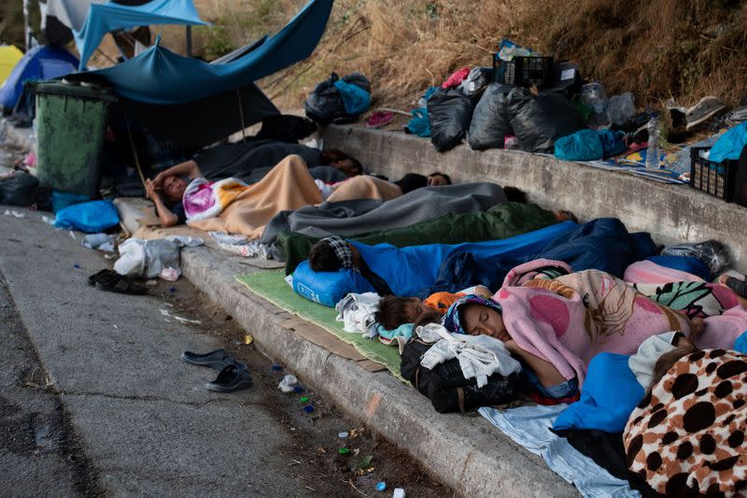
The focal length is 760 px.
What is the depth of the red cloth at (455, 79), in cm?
729.1
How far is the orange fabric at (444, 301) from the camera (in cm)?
418.0
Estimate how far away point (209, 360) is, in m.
4.105
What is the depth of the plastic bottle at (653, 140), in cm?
553.1
